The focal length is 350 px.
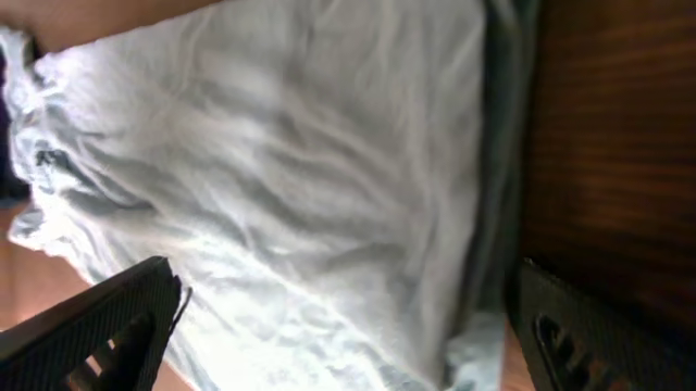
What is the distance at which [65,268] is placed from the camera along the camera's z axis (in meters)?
0.46

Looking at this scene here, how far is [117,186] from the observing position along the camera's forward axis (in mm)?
282

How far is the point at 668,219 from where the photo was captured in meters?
0.07

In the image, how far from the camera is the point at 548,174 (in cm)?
8.8

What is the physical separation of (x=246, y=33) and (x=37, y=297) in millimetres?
736

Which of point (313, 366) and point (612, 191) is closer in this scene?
point (612, 191)

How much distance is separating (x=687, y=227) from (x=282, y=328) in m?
0.14

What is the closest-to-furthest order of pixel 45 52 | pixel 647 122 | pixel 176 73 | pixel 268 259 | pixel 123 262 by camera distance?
pixel 647 122, pixel 268 259, pixel 176 73, pixel 123 262, pixel 45 52

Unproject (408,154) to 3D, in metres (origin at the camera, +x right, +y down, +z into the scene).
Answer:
(0.019, -0.012, 0.106)

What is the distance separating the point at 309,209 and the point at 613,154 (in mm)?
96

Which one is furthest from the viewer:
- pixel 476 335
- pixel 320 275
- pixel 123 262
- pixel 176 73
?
pixel 123 262

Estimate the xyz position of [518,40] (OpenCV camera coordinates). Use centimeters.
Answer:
(4.0, -3.6, 8.2)

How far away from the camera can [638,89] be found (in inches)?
2.94

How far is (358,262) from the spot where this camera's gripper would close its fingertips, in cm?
2.8

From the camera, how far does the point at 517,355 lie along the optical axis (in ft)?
0.32

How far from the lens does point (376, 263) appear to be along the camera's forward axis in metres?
0.12

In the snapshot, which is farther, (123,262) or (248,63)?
(123,262)

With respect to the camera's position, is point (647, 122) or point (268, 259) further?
point (268, 259)

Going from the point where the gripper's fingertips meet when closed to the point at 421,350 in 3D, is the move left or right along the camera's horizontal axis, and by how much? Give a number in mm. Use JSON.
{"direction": "right", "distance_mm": 22}

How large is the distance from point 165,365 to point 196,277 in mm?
102

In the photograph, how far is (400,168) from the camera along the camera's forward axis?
10.9 centimetres

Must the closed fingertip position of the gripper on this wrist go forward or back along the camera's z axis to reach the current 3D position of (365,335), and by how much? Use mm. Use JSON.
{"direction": "forward", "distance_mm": 20}

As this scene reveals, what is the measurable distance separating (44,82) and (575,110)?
0.52m

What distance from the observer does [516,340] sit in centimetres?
9.7

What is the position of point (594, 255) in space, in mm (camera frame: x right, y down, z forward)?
(59, 15, 83)

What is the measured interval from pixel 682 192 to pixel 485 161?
3.9 cm

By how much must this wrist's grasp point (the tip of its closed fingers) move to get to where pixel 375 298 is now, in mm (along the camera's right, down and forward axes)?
(10, -2, 18)
